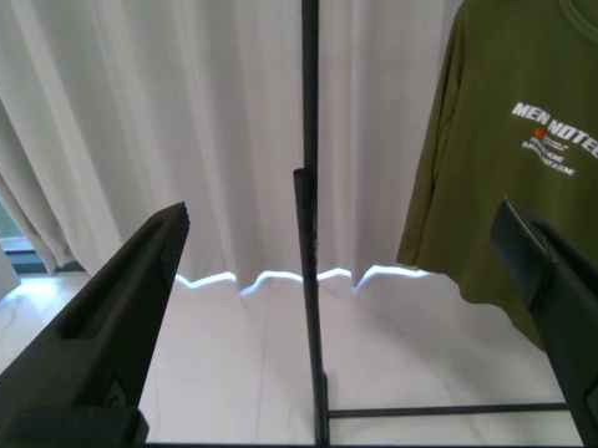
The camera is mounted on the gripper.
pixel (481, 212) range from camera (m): 0.68
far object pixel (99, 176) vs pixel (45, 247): pixel (45, 247)
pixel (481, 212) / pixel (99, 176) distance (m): 1.11
